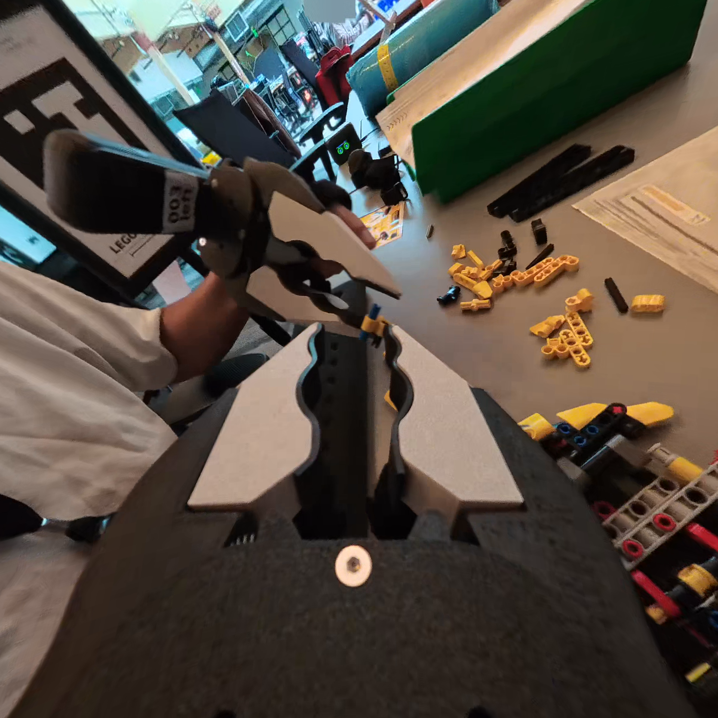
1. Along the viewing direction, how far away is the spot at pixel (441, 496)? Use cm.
6.5 centimeters
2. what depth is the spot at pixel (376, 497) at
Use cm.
21.3 centimeters
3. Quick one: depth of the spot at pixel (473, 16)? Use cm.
67.1 centimeters
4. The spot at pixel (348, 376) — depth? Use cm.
27.3 centimeters
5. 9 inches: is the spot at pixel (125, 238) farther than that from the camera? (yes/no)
yes
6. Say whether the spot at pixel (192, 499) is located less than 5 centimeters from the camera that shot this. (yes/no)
no
